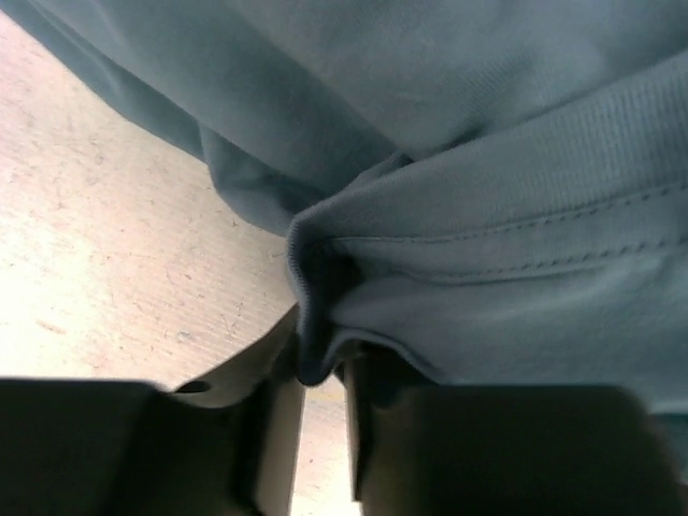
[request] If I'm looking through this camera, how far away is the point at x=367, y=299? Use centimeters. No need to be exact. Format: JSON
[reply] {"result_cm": 11}
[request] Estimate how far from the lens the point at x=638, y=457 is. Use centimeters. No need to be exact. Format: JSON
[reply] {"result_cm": 3}
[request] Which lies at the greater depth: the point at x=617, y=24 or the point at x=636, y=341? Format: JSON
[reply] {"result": "point at x=636, y=341"}
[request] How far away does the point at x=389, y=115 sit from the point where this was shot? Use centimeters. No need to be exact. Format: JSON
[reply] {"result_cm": 8}
